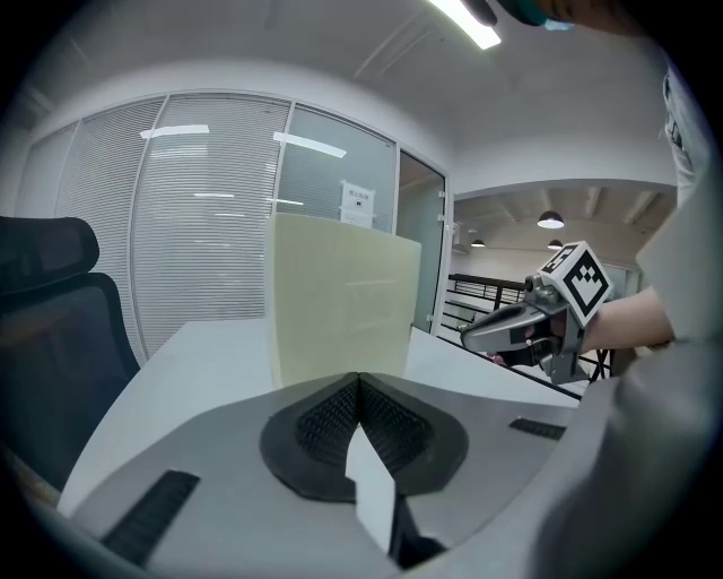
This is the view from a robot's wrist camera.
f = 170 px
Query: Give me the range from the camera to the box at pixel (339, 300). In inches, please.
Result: 7.4 in
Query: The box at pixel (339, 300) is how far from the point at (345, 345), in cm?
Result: 5.9 cm
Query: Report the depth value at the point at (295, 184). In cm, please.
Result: 110.1 cm
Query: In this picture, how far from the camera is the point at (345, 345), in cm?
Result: 20.3 cm
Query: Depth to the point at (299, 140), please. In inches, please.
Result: 40.8 in
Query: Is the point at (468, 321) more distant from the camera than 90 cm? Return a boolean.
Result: true
